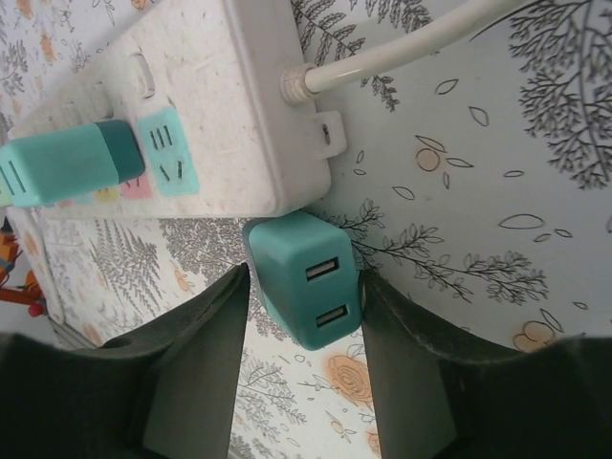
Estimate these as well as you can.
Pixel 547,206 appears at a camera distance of 3.9 inches.
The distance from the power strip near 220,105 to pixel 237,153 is 0.6 inches.
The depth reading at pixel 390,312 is 3.9 inches.
